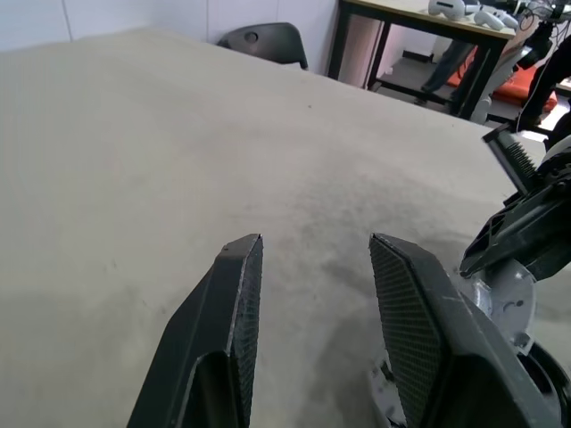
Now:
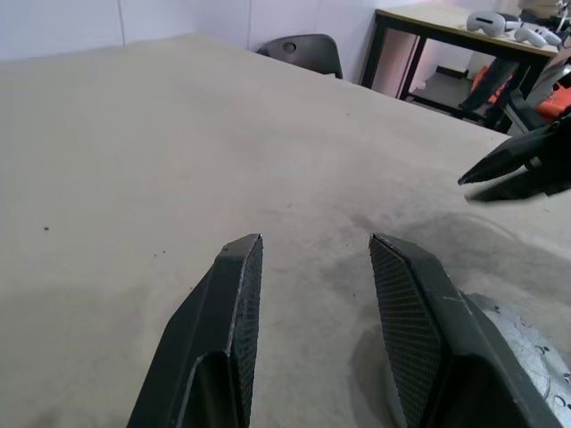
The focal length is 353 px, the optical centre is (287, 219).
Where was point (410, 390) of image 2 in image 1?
on the gripper
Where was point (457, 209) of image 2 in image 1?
[418, 200]
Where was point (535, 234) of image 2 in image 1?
hidden
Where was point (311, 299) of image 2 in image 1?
[271, 306]
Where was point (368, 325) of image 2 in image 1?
[329, 328]
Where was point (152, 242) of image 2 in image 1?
[102, 257]
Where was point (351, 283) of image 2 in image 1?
[312, 285]
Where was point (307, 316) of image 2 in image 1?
[266, 325]
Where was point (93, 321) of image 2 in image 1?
[36, 350]
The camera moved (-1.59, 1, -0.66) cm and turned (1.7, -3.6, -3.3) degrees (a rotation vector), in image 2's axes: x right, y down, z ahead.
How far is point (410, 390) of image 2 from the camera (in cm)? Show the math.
Match in image 1: it moves with the camera, so can't triangulate
Depth ≈ 7.5 cm
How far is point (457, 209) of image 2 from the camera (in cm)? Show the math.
Match in image 1: (418, 200)
Lens distortion: small
With the camera's turn undone = (418, 200) rotated by (-1.7, 3.6, 3.3) degrees = (444, 219)
Parallax in x = 444 - 457 = -13 px
Pixels from centre = 444 - 287 = 157 px
Depth = (focal length · move right - pixels from centre · move ahead) / parallax = (353 · (-1.59) - 157 · (-0.66)) / (-13) = (-561.27 - (-103.62)) / (-13) = -457.65 / (-13) = 35.2 cm
